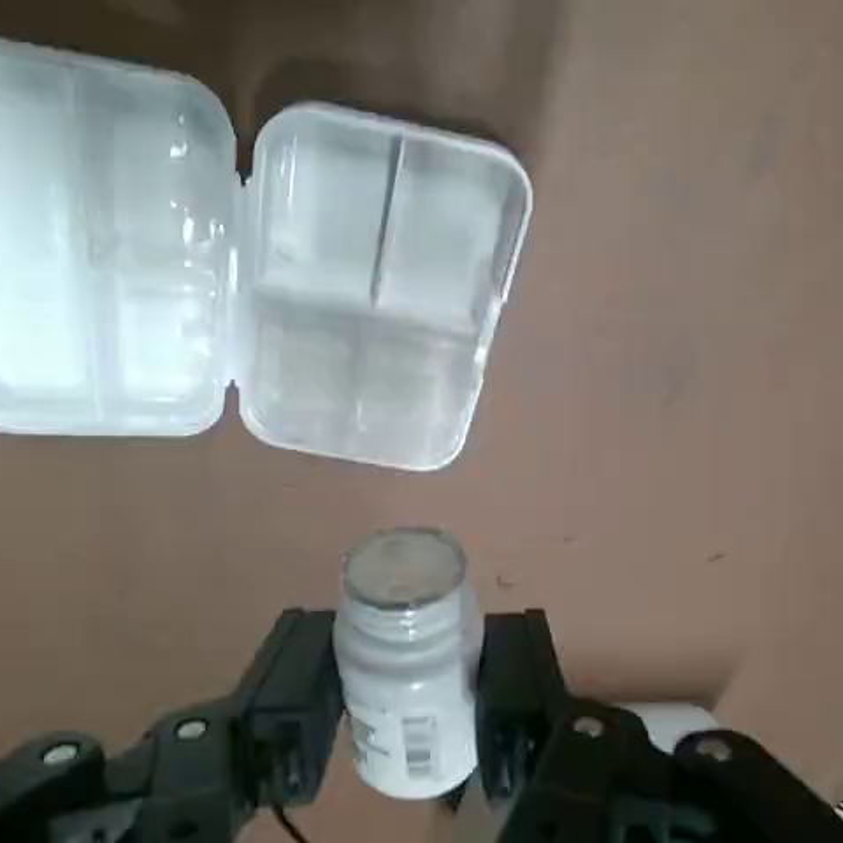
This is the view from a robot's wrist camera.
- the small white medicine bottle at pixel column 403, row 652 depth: 12 cm
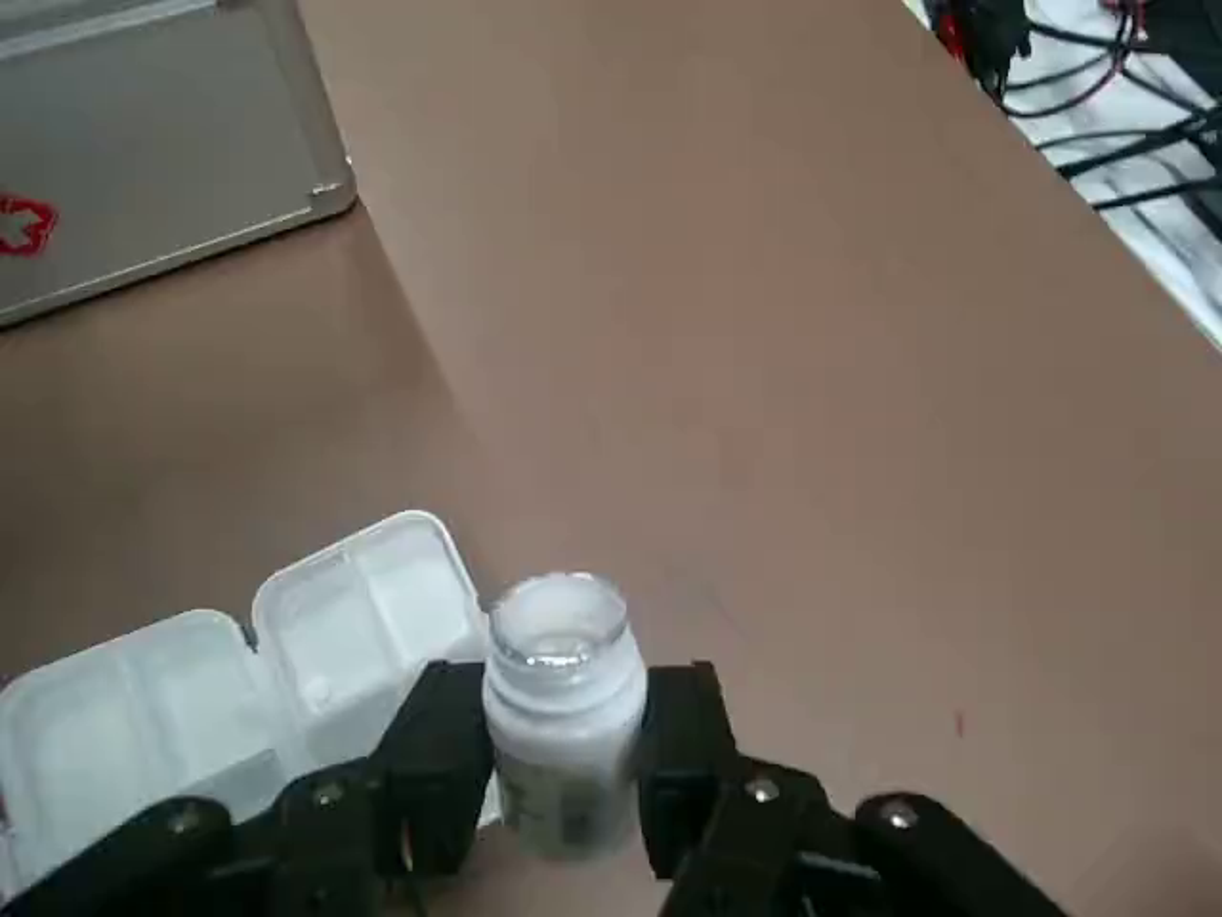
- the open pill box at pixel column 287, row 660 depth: 26 cm
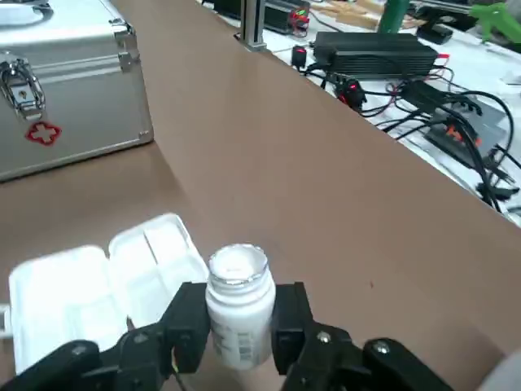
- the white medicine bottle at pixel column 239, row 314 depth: 12 cm
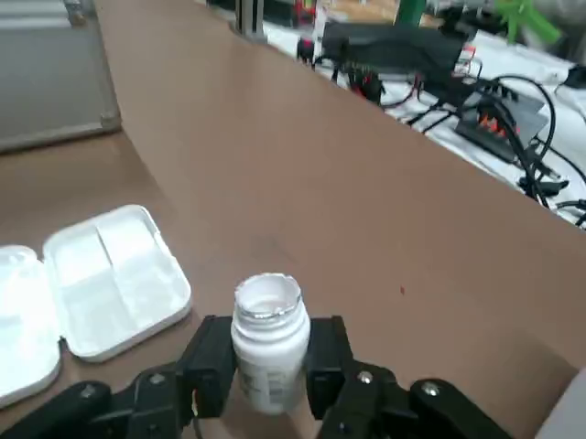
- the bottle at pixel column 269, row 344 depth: 12 cm
